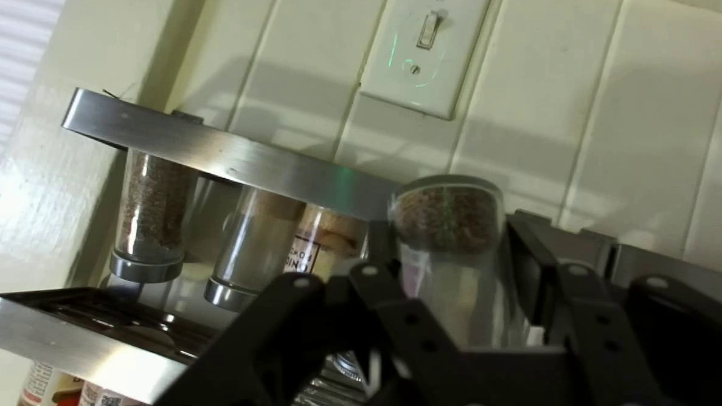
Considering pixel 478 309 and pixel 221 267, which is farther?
pixel 221 267

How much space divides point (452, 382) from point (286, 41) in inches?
12.29

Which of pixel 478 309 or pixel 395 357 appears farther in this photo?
pixel 478 309

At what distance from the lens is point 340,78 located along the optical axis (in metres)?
0.332

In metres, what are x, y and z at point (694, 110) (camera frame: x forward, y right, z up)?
(0.309, 0.231, 0.065)

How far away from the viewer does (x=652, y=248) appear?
0.300 metres

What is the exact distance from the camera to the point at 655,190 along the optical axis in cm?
30.5

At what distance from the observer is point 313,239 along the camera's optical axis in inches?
10.65

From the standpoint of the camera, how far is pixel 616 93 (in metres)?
0.314

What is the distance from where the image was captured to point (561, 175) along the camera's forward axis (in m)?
0.311

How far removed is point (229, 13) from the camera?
344mm

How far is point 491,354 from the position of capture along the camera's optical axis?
0.312 ft

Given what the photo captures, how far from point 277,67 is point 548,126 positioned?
20.3 cm

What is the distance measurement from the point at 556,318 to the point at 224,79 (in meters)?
0.299

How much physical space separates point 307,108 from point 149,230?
0.449 ft

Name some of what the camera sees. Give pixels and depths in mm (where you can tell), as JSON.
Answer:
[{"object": "bottom shelf", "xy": [76, 346], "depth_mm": 238}, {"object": "light switch", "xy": [427, 48], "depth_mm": 324}, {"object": "glass jar", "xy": [448, 220]}]

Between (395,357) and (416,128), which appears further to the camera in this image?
(416,128)

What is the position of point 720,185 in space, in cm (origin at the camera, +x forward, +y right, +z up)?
(30.2, 24.4, 1.2)
